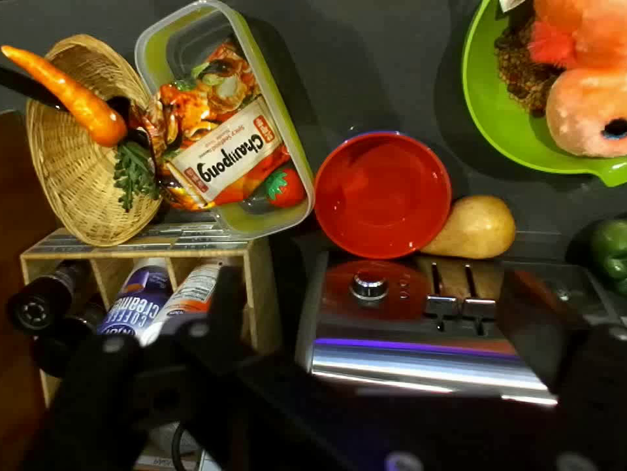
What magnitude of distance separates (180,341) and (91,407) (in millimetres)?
27

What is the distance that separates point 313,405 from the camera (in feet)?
0.28

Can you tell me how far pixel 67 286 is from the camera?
55.8cm

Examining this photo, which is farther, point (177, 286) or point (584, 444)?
point (177, 286)

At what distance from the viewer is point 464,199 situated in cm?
51.0

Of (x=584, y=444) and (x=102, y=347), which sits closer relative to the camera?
(x=584, y=444)

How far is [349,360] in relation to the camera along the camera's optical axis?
1.376ft

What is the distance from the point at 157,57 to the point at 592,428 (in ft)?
1.69

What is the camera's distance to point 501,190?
535 millimetres

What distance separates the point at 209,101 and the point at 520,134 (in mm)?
300

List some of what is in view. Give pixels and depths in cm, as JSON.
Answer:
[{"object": "worktop", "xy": [370, 71], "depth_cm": 49.9}]

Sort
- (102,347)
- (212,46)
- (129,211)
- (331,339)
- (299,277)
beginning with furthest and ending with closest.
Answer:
(299,277)
(129,211)
(212,46)
(331,339)
(102,347)

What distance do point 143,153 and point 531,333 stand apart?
46.1cm

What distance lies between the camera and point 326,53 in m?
0.50

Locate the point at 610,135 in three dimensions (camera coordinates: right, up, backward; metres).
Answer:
(0.242, 0.082, -0.407)

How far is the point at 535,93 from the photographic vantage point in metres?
0.47

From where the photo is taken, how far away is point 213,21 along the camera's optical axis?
49.7cm

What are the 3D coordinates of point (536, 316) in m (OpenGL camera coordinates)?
(0.064, -0.023, -0.142)
